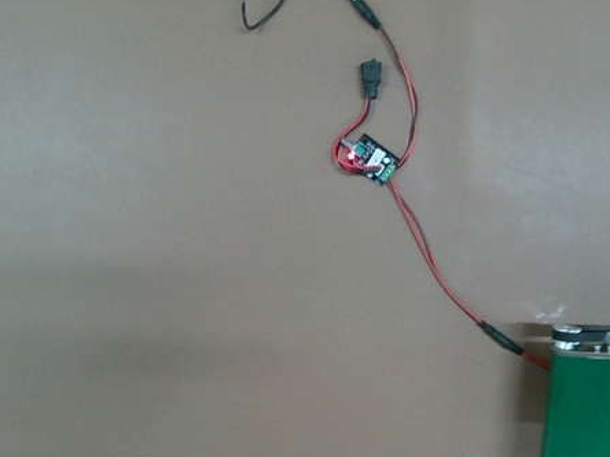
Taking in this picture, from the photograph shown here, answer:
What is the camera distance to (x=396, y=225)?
582mm

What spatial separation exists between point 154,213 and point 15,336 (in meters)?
0.212

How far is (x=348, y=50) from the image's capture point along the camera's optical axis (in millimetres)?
577

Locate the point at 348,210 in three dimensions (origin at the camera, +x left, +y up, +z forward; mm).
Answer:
(-48, 19, 584)

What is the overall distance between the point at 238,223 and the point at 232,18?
21.4 centimetres

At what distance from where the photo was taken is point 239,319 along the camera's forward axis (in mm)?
595

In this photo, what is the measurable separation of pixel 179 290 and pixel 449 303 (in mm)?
302

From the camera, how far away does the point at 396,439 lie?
1.942 ft

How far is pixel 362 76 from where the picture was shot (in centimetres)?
57.2

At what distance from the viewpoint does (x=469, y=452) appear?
588 mm

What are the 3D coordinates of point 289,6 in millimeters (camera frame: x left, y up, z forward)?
(15, 232, 579)

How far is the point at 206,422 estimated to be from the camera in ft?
1.976

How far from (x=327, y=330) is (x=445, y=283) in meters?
0.142

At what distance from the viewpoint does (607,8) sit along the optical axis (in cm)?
56.1

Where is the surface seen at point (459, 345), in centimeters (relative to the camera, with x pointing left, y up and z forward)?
(-17.5, -13.2, 58.3)

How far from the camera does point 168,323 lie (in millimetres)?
599

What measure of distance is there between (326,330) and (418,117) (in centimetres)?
25.3

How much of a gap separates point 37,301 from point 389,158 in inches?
16.47
